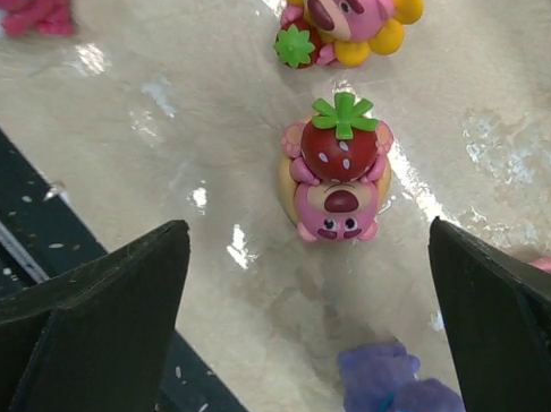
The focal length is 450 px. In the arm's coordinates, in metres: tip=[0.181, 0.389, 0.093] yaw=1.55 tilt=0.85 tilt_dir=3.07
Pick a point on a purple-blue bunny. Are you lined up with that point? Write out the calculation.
Purple-blue bunny: pixel (384, 398)
Going straight down, the gripper lands at: (303, 216)
Error right in the image ≈ 0.033 m
Error up in the image ≈ -0.072 m
Image right, in the arm's axes = (cos(yaw), sin(yaw)) = (cos(1.55), sin(1.55)) = (0.021, 1.000)
Image up, in the arm's axes = (-sin(yaw), cos(yaw)) = (-1.000, 0.021)
Move = error right × image right + error up × image up = 0.033 × (0.021, 1.000) + (-0.072) × (-1.000, 0.021) = (0.073, 0.031) m
Target = tip + move = (0.181, 0.389) + (0.073, 0.031) = (0.254, 0.420) m
Length of the move = √(0.073² + 0.031²) = 0.079 m
Lined up (within 0.02 m)? 0.079 ≥ 0.02, so no
